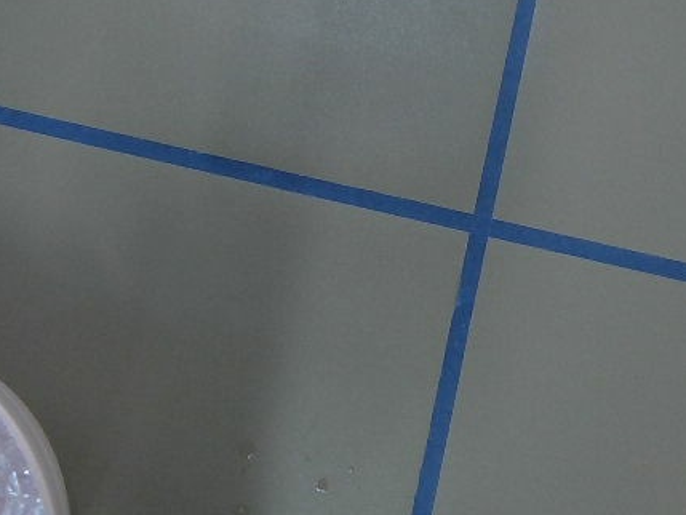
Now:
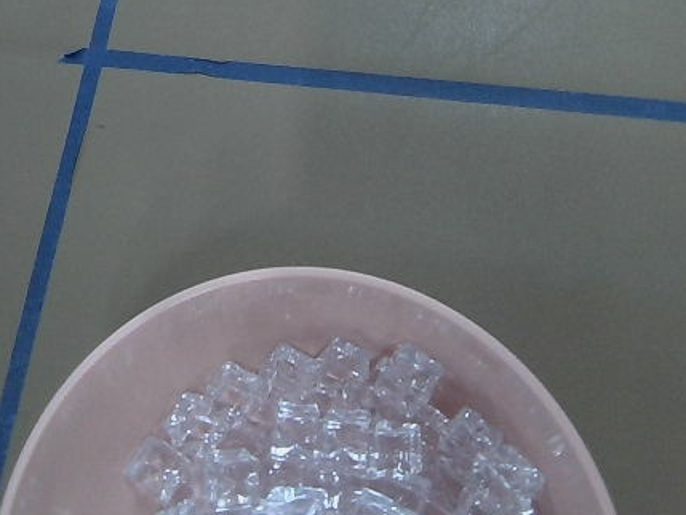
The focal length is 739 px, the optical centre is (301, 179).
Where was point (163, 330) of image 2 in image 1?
out of view
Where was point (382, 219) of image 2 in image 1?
[17, 248]
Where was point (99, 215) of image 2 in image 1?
out of view
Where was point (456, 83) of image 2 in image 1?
[101, 131]
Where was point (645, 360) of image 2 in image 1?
[211, 389]
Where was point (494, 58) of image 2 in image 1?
[138, 112]
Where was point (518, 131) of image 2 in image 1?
[146, 182]
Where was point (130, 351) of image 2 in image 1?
out of view
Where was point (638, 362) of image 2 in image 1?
[206, 390]
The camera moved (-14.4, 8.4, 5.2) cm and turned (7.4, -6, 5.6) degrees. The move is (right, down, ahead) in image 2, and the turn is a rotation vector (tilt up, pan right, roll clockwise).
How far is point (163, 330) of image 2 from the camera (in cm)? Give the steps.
Same point in image 1: out of view, so can't triangulate
Depth by eye ≈ 26.9 cm
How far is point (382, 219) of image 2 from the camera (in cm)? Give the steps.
Same point in image 1: (17, 248)
Lens distortion: small
Corrected for the turn = (17, 248) rotated by (-7.4, 6, -5.6) degrees = (110, 366)
Shift in x = 110 - 382 = -272 px
Pixels from centre = 110 - 301 = -191 px
Depth = (focal length × move right - pixels from centre × move ahead) / shift = (739 × (-14.4) - (-191) × 5.2) / (-272) = (-10641.6 - (-993.2)) / (-272) = -9648.4 / (-272) = 35.5 cm
